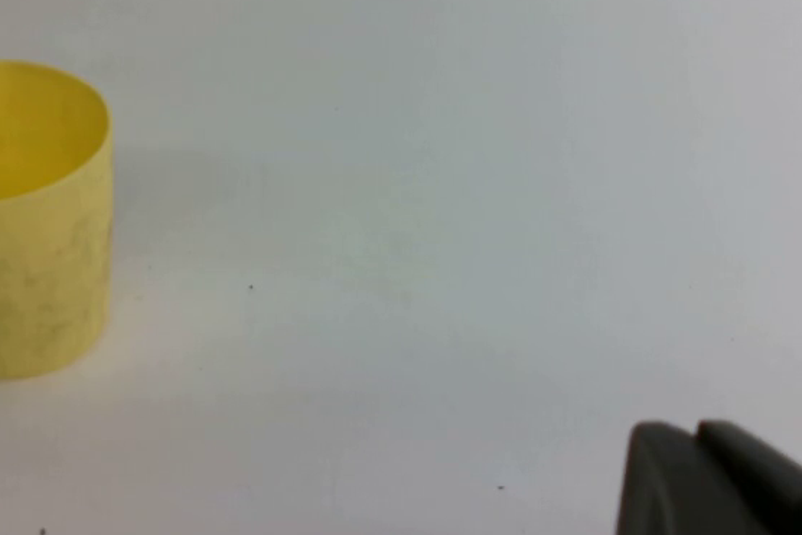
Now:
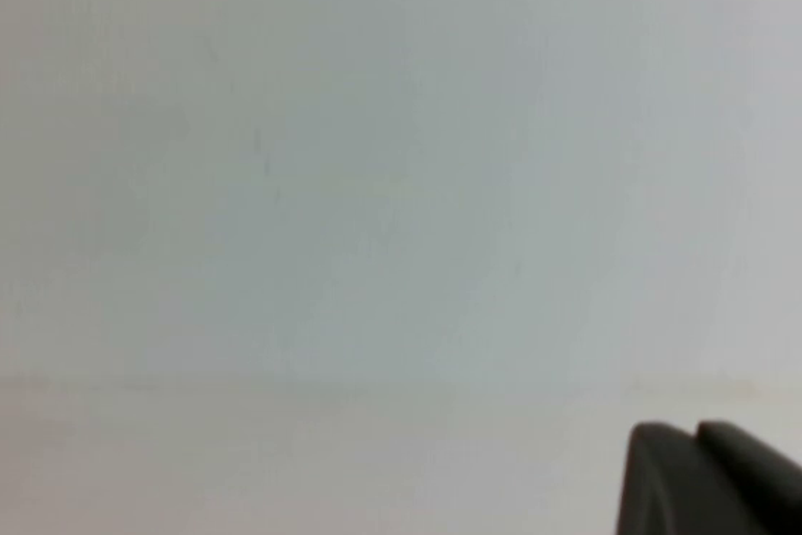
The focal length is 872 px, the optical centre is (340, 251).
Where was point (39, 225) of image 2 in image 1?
out of view
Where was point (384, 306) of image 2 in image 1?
out of view
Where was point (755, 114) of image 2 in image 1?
out of view
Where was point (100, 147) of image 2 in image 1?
out of view
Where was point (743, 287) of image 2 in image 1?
out of view
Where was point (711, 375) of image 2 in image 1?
out of view
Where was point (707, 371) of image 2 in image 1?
out of view
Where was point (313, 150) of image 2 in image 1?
out of view
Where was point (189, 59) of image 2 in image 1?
out of view
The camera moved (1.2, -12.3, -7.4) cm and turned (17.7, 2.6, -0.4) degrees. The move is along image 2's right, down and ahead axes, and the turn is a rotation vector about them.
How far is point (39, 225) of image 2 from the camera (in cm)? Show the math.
Same point in image 1: out of view, so can't triangulate
Estimated depth ≈ 59.0 cm
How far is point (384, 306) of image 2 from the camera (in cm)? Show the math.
Same point in image 1: out of view, so can't triangulate
Estimated depth ≈ 65.4 cm
